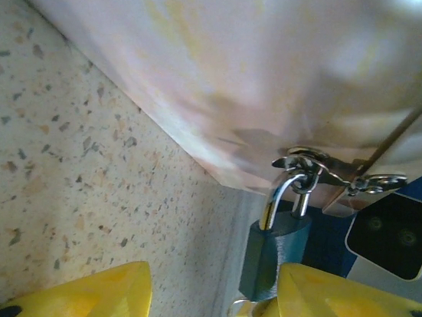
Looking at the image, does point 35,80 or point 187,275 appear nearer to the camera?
point 35,80

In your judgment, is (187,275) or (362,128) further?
(187,275)

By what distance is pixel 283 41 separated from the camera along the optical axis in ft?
0.161

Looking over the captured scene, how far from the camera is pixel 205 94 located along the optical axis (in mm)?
76

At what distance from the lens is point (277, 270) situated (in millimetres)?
95

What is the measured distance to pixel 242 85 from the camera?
0.216ft

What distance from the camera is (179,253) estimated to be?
0.529 feet

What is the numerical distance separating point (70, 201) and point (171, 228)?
7.5 centimetres

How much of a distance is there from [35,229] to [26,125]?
24mm

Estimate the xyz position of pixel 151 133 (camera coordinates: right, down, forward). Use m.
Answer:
(-0.022, -0.009, 0.110)

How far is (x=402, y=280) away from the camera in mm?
156

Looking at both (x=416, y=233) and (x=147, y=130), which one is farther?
(x=416, y=233)

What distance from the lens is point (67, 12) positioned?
58 mm

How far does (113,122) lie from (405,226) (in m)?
0.157

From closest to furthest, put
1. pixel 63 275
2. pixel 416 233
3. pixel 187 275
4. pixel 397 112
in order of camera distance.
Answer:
pixel 397 112, pixel 63 275, pixel 416 233, pixel 187 275

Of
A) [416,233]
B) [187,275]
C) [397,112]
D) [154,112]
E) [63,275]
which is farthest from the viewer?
[187,275]

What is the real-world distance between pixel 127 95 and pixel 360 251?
15.6cm

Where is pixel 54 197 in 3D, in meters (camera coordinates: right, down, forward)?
(-0.038, 0.010, 0.072)

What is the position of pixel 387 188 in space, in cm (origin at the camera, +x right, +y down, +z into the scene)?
(5.3, 0.9, 9.0)

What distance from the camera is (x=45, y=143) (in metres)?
0.066

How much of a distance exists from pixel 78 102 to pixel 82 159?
0.59 inches

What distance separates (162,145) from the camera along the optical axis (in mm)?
119

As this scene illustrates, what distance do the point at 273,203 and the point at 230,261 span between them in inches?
9.30
